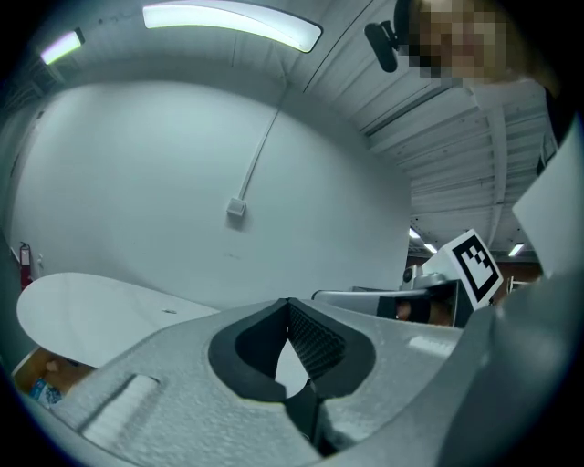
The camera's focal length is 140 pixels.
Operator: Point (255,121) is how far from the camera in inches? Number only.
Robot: 31.1
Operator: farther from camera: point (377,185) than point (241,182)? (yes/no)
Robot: Yes
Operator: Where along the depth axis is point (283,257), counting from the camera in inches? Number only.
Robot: 33.2
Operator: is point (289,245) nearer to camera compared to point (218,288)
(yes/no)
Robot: No
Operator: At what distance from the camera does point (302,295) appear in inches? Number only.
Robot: 34.9
